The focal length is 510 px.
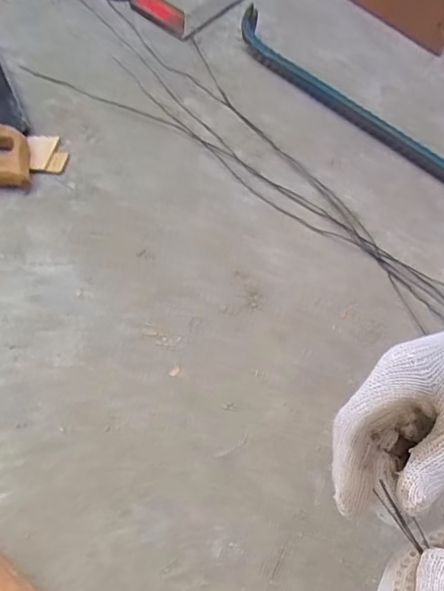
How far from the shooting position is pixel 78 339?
654 millimetres

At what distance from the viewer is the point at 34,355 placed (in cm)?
65.5

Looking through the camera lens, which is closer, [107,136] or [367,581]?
[367,581]

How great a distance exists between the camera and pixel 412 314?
59.4cm

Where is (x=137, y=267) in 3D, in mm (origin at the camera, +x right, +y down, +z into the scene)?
(-103, -27, 706)

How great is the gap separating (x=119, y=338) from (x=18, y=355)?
0.123 meters

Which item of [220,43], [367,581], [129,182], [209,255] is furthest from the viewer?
[220,43]

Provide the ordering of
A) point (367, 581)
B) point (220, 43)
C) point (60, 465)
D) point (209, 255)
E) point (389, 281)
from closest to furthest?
point (367, 581), point (60, 465), point (389, 281), point (209, 255), point (220, 43)

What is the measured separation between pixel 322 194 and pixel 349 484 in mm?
542

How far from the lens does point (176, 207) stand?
2.479ft

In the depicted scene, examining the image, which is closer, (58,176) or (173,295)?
(173,295)

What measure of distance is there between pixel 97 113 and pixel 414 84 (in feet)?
1.553

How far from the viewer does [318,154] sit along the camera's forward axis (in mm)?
766

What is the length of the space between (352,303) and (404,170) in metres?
0.227

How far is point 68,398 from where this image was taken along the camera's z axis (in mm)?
607

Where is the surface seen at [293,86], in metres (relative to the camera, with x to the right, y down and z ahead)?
(0.117, -0.300, 0.848)

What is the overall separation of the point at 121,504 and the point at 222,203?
0.414 metres

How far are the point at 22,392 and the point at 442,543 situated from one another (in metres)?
0.525

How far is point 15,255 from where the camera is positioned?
0.743 meters

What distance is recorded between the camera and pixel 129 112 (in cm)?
86.3

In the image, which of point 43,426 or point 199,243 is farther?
point 199,243

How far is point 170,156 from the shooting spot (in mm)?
809

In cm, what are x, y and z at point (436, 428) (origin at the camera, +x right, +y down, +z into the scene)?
(11.0, 6.7, 24.0)
